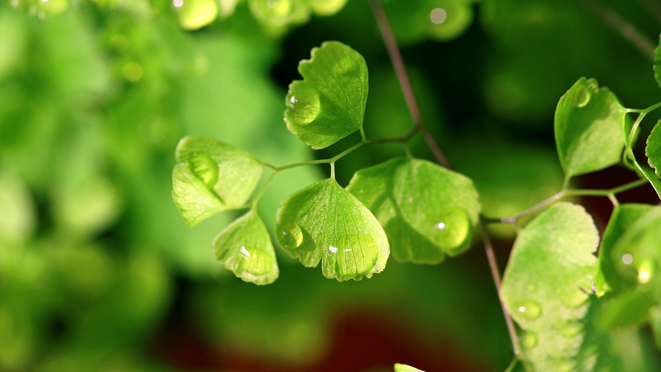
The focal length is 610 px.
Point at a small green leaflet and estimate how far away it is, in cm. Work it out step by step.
Location: (416, 214)
Endpoints: (355, 172), (471, 236)
Size in pixels = √((471 − 355)² + (236 − 172)²) = 132 px
Actual size ≈ 1.2 cm
Distance = focal length × actual size ÷ size in pixels = 610 × 1.2 ÷ 132 = 5.5 cm
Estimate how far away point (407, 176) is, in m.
0.056
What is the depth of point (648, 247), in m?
0.039
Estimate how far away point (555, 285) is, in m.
0.055
